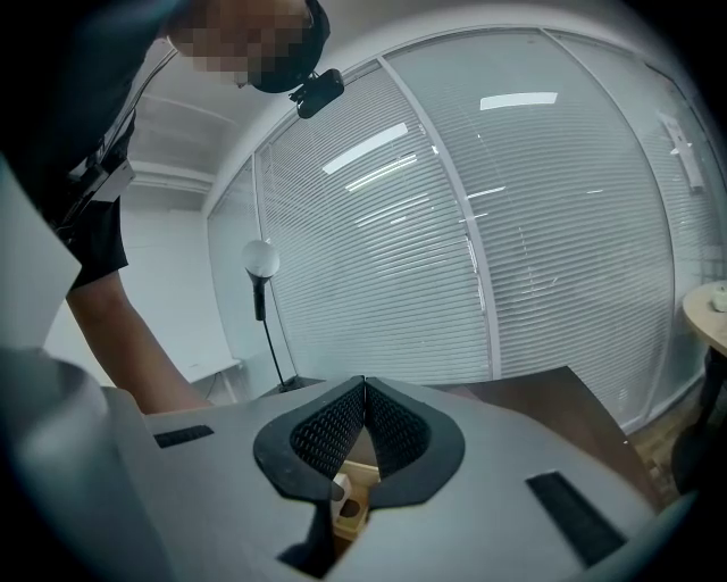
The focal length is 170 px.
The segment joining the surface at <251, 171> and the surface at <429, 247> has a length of 137 cm.
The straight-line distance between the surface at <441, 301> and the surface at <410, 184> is 45 cm.
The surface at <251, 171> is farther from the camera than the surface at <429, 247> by 40 cm.
